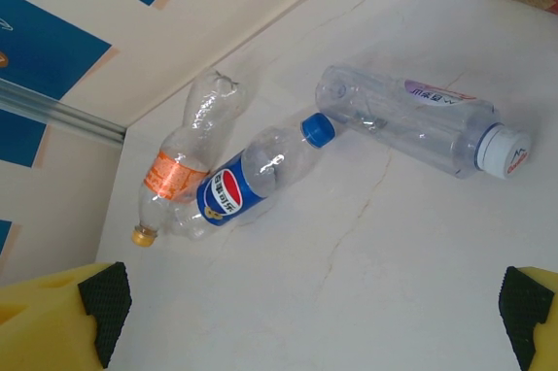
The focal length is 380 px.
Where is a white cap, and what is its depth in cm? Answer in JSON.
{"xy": [502, 151], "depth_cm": 23.0}
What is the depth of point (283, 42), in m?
0.516
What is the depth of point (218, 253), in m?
0.452
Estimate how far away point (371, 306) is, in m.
0.298
